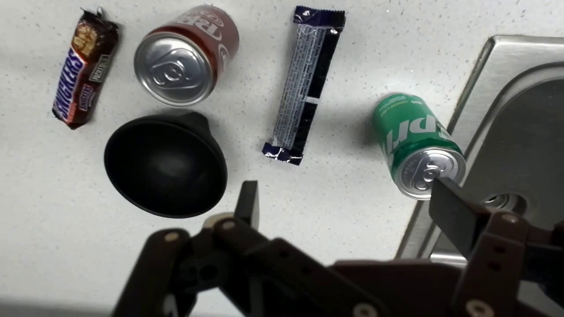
Measured from the camera, the dark blue wrapped bar at (304, 88) is 31.1 centimeters away.
The width across the black bowl at (165, 170) works out to 12.0 centimeters.
Looking at the black bowl at (165, 170) and the green Sprite can at (403, 123), the one further back is the black bowl.
